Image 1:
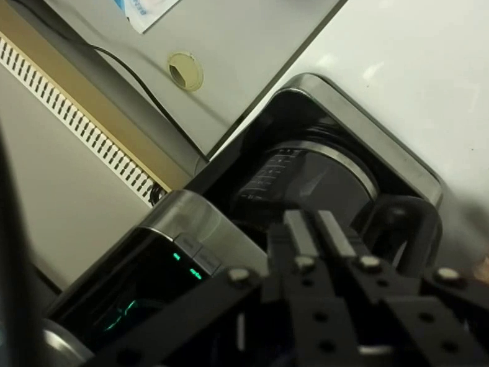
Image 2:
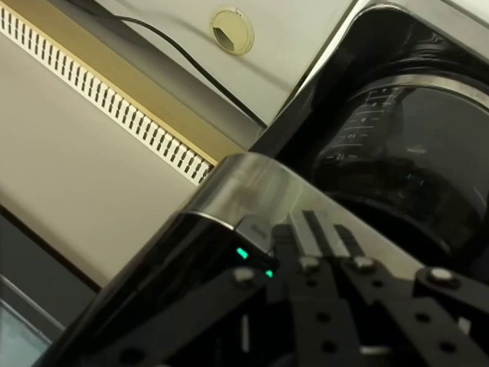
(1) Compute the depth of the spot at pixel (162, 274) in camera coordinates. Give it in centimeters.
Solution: about 17 centimeters
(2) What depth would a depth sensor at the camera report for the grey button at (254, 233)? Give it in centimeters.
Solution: about 18 centimeters
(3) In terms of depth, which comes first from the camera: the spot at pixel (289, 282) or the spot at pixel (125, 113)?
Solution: the spot at pixel (289, 282)
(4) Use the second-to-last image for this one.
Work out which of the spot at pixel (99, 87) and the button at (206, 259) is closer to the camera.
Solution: the button at (206, 259)
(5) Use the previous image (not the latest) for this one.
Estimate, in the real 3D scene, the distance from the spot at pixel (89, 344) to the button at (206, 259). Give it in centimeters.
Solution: about 8 centimeters
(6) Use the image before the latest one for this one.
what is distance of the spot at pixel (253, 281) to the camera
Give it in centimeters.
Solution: about 12 centimeters
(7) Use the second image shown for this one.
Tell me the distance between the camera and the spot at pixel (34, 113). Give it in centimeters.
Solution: about 62 centimeters
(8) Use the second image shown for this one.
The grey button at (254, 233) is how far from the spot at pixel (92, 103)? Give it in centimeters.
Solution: about 55 centimeters
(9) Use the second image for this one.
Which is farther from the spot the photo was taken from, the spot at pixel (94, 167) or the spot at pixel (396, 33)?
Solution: the spot at pixel (94, 167)
